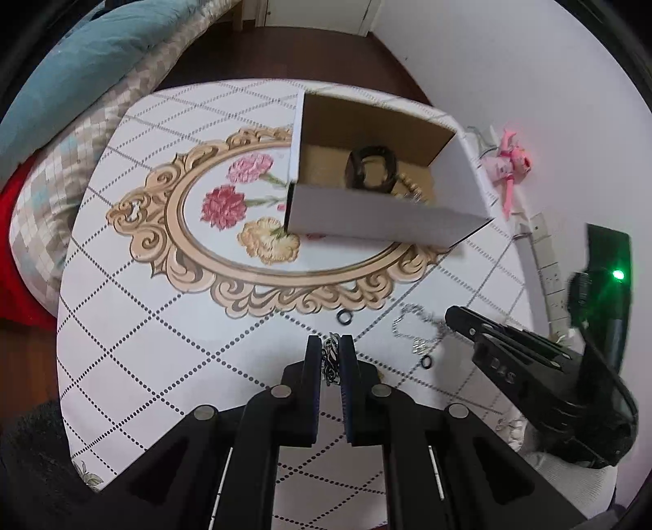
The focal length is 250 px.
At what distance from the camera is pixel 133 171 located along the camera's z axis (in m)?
0.195

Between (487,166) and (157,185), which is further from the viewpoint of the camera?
(487,166)

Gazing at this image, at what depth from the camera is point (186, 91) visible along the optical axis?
24.4 centimetres

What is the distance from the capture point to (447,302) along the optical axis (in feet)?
0.753

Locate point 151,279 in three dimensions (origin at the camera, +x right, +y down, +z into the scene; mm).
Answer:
(-150, 2, 174)

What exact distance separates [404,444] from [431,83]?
147.3 cm

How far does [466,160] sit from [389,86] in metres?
1.325

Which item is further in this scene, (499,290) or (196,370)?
(499,290)

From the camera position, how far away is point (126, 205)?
18.4 centimetres

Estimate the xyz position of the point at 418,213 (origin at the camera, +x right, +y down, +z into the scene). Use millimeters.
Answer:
(70, -50, 181)

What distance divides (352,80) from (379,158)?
120.3 centimetres

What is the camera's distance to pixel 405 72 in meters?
1.103

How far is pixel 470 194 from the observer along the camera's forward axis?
0.687 feet

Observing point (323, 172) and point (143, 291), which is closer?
point (143, 291)

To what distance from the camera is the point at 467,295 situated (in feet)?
0.780

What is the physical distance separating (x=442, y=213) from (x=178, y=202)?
0.765 feet

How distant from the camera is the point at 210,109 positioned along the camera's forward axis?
240 millimetres

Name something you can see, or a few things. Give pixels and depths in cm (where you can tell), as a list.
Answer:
- blue quilt (82,73)
- open cardboard box (391,212): 18.2 cm
- black bracelet (371,167)
- thick silver chain (330,359)
